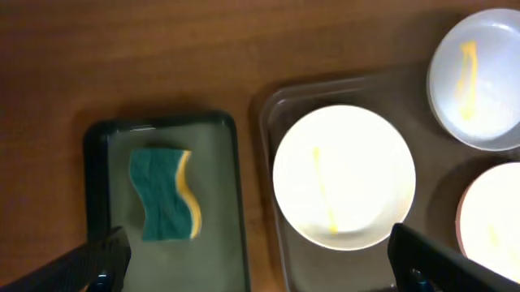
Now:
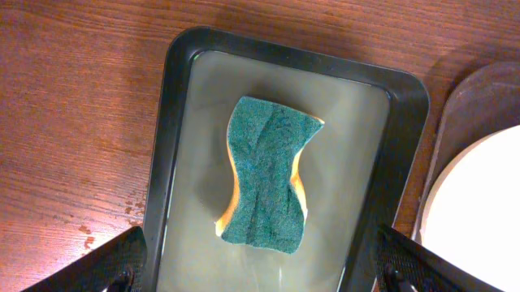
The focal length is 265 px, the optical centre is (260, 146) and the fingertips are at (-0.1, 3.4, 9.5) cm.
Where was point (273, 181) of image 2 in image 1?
[162, 195]
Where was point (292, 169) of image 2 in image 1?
[175, 185]
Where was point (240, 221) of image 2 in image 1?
[150, 226]
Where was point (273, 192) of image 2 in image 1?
[165, 202]
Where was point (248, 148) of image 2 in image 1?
[145, 180]
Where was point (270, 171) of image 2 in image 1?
[161, 190]
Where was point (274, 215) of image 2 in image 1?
[171, 216]
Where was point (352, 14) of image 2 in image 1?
[192, 89]
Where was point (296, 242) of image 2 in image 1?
[188, 230]
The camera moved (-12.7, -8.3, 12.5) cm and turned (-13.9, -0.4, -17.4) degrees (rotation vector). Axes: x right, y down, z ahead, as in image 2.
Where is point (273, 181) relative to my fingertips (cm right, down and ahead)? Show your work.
Match in image 1: (162, 195)
Lens distortion: small
With the camera's turn undone = (162, 195) rotated by (13.9, 0.4, 17.4) degrees = (164, 100)
Disparity in x = 164 − 273 = -109 px
Pixels from centre = 164 − 260 = -96 px
Depth = (focal length × move right − pixels from centre × move ahead) ÷ disparity = (265 × (-12.7) − (-96) × 12.5) ÷ (-109) = (-3365.5 − (-1200)) ÷ (-109) = -2165.5 ÷ (-109) = 19.9 cm
Right of the camera = (x − centre x) × depth ÷ focal length = (273 − 260) × 19.9 ÷ 265 = 1.0 cm
Down from the camera = (y − centre y) × depth ÷ focal length = (181 − 146) × 19.9 ÷ 265 = 2.6 cm
From the fingertips = (right, down, depth) − fingertips = (1.0, 2.6, 19.9) − (-0.1, 3.4, 9.5) = (1.1, -0.8, 10.4) cm
Between the fingers? no
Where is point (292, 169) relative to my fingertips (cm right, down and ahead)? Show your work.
Match in image 1: (175, 185)
Lens distortion: small
With the camera's turn undone = (175, 185) rotated by (13.9, 0.4, 17.4) degrees = (179, 94)
Disparity in x = 179 − 292 = -113 px
Pixels from centre = 179 − 260 = -81 px
Depth = (focal length × move right − pixels from centre × move ahead) ÷ disparity = (265 × (-12.7) − (-81) × 12.5) ÷ (-113) = (-3365.5 − (-1012.5)) ÷ (-113) = -2353 ÷ (-113) = 20.8 cm
Right of the camera = (x − centre x) × depth ÷ focal length = (292 − 260) × 20.8 ÷ 265 = 2.5 cm
Down from the camera = (y − centre y) × depth ÷ focal length = (169 − 146) × 20.8 ÷ 265 = 1.8 cm
From the fingertips = (right, down, depth) − fingertips = (2.5, 1.8, 20.8) − (-0.1, 3.4, 9.5) = (2.6, -1.6, 11.3) cm
Between the fingers? no
